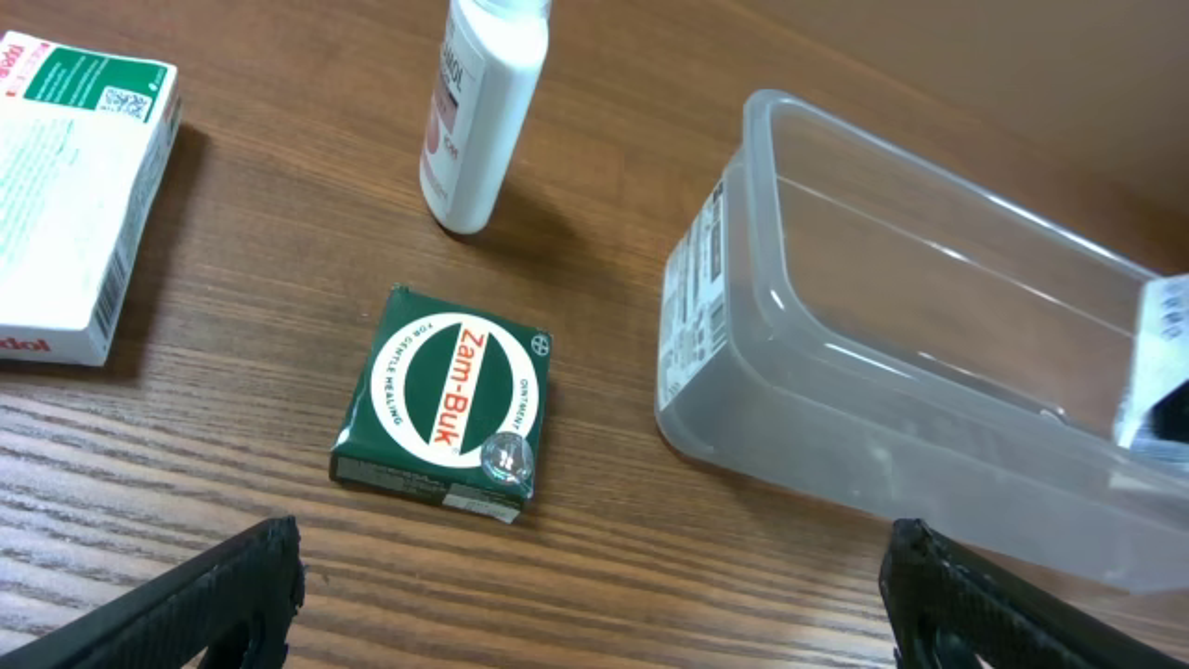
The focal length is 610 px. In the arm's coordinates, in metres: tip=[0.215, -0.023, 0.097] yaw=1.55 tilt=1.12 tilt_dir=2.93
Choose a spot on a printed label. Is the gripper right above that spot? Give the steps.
Printed label: pixel (459, 73)
Where the gripper would land: (451, 649)
Error right in the image ≈ -0.038 m
Error up in the image ≈ 0.168 m
Image right, in the arm's axes = (cos(yaw), sin(yaw)) = (cos(1.55), sin(1.55)) = (0.021, 1.000)
Image up, in the arm's axes = (-sin(yaw), cos(yaw)) = (-1.000, 0.021)
Move = error right · image right + error up · image up = -0.038 · (0.021, 1.000) + 0.168 · (-1.000, 0.021) = (-0.169, -0.034) m
Target = tip + move = (0.215, -0.023) + (-0.169, -0.034) = (0.046, -0.057) m
Length of the move = √((-0.169)² + (-0.034)²) = 0.172 m
Lined up (within 0.02 m)? 0.172 ≥ 0.02, so no
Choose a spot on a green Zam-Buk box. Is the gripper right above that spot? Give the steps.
Green Zam-Buk box: pixel (439, 437)
Where the gripper would land: (451, 649)
Error right in the image ≈ -0.017 m
Error up in the image ≈ 0.056 m
Image right, in the arm's axes = (cos(yaw), sin(yaw)) = (cos(1.55), sin(1.55)) = (0.021, 1.000)
Image up, in the arm's axes = (-sin(yaw), cos(yaw)) = (-1.000, 0.021)
Move = error right · image right + error up · image up = -0.017 · (0.021, 1.000) + 0.056 · (-1.000, 0.021) = (-0.056, -0.016) m
Target = tip + move = (0.215, -0.023) + (-0.056, -0.016) = (0.159, -0.039) m
Length of the move = √((-0.056)² + (-0.016)²) = 0.058 m
Lined up (within 0.02 m)? 0.058 ≥ 0.02, so no
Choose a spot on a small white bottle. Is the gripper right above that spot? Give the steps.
Small white bottle: pixel (480, 121)
Where the gripper would land: (451, 649)
Error right in the image ≈ -0.026 m, after correcting for the viewing angle (in raw pixels, the point is right of the landing spot)
Error up in the image ≈ 0.163 m
Image right, in the arm's axes = (cos(yaw), sin(yaw)) = (cos(1.55), sin(1.55)) = (0.021, 1.000)
Image up, in the arm's axes = (-sin(yaw), cos(yaw)) = (-1.000, 0.021)
Move = error right · image right + error up · image up = -0.026 · (0.021, 1.000) + 0.163 · (-1.000, 0.021) = (-0.164, -0.023) m
Target = tip + move = (0.215, -0.023) + (-0.164, -0.023) = (0.051, -0.046) m
Length of the move = √((-0.164)² + (-0.023)²) = 0.166 m
Lined up (within 0.02 m)? 0.166 ≥ 0.02, so no
